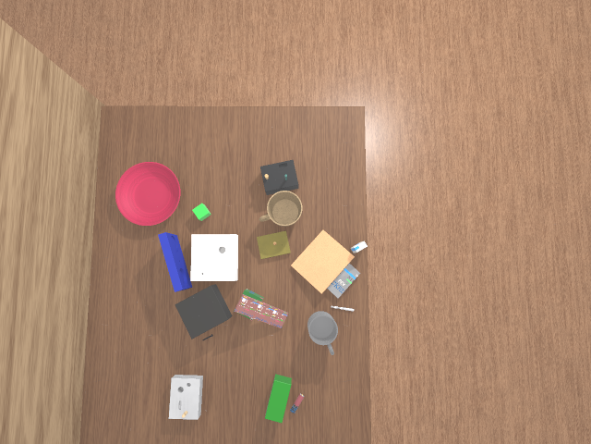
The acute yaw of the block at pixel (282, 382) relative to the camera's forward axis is 14°.
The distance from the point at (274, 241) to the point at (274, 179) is 170 mm.
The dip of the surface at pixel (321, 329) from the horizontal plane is 0°.
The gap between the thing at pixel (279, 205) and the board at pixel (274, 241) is 13 mm.
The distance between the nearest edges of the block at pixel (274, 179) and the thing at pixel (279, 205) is 14 mm.
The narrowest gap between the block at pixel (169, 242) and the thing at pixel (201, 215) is 79 mm.
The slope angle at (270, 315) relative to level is 35°.
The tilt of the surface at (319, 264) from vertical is 78°.
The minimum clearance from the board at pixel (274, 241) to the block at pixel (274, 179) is 112 mm.
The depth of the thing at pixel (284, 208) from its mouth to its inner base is 75 mm.
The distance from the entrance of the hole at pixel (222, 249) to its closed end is 28 mm.
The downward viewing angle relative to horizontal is 83°.
